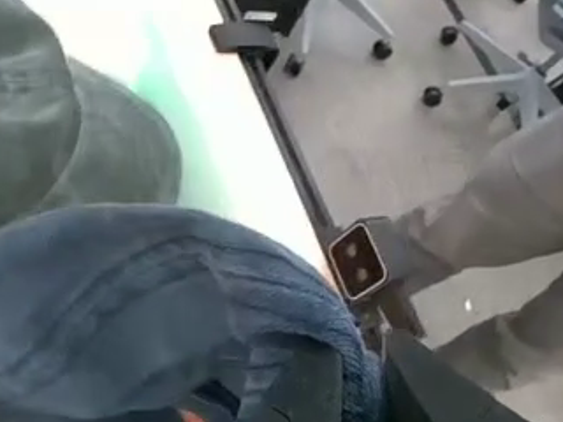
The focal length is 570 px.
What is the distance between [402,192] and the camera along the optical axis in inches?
69.13

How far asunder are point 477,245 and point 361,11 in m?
1.310

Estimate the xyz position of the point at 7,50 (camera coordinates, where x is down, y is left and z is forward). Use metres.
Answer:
(-0.072, 0.123, 0.263)

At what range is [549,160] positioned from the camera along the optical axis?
28.33 inches

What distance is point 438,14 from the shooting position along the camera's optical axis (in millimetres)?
2362

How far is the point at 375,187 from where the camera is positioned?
171.6 centimetres

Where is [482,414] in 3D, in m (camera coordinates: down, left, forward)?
(0.025, -0.025, 0.067)

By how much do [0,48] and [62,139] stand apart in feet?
0.161

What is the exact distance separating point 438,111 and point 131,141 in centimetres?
186.3

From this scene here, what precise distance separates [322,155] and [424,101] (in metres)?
0.556

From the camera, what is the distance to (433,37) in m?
2.255

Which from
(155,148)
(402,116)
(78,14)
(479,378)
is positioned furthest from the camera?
(402,116)

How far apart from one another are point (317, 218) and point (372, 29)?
1734 mm

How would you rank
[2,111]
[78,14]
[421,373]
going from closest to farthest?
[421,373]
[2,111]
[78,14]

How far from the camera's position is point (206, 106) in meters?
0.449

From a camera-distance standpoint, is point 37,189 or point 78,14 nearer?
point 37,189

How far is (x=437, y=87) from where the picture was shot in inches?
82.59

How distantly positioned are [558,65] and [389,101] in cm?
59.8

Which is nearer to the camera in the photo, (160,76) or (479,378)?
(160,76)

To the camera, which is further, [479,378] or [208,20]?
[479,378]

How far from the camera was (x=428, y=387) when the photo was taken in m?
0.076

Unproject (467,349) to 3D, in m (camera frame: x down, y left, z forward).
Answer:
(0.274, -0.368, 1.102)

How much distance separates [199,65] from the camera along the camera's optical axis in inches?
18.37
